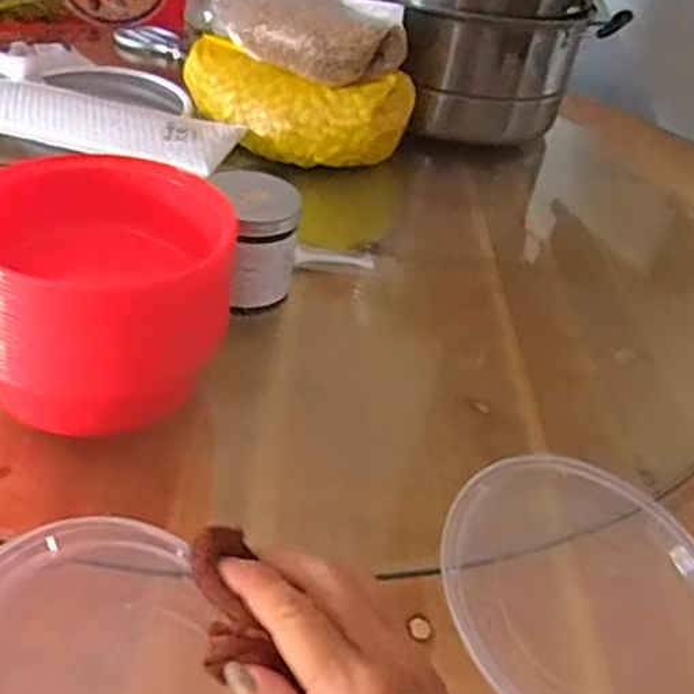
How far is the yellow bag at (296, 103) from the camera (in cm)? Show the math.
Endpoints: (182, 74), (411, 118)
Physical size ≈ 26.2 cm
Size in pixels = √((411 − 182)² + (118 − 74)²) = 233 px
Focal length ≈ 800 px
Depth = focal length × physical size ÷ size in pixels = 800 × 26.2 ÷ 233 = 90.0 cm
